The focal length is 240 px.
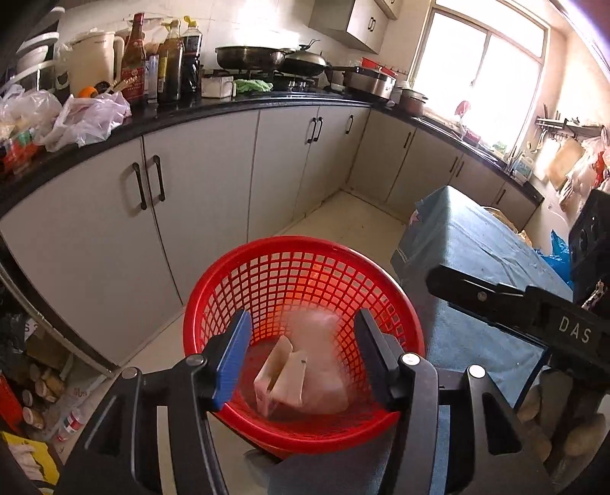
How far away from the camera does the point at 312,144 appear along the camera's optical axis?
1039 millimetres

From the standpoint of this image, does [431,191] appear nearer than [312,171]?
No

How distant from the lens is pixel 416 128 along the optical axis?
51.26 inches

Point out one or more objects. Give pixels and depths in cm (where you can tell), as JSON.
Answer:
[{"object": "white carton", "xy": [282, 376]}, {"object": "blurred pale snack bag", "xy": [324, 365]}, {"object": "red mesh basket", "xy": [266, 274]}, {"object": "blue-covered table", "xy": [476, 243], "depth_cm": 35.7}]

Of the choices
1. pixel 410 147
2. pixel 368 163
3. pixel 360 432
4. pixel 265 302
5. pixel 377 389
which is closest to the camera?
pixel 377 389

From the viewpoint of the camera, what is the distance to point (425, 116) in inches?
62.76

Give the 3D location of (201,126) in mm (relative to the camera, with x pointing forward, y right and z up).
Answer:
(493, -260, 324)

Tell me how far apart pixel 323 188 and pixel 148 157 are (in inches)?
46.59

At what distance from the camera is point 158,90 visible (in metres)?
0.404

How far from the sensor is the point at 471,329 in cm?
20.9

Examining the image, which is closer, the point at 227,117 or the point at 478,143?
the point at 227,117

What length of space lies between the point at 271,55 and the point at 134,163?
0.674 m

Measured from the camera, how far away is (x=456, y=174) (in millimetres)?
1294

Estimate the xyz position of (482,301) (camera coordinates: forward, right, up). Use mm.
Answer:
(94, 93, -25)

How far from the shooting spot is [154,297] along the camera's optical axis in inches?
26.11

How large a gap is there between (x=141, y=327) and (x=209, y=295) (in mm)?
717

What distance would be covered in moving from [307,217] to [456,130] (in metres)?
1.481

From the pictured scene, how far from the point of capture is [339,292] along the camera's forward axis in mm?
270
